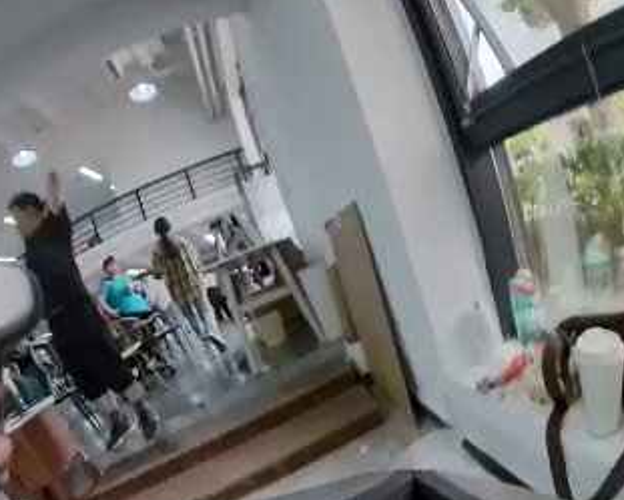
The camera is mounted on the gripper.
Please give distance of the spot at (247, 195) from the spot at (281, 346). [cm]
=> roughly 387.5 centimeters
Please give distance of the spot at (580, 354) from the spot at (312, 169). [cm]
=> roughly 143.6 centimeters
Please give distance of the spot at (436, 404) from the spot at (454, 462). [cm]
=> roughly 50.9 centimeters
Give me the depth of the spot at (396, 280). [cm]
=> roughly 96.4 centimeters
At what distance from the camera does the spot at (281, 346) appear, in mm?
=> roughly 2398 millimeters
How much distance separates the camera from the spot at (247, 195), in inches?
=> roughly 226.6 inches
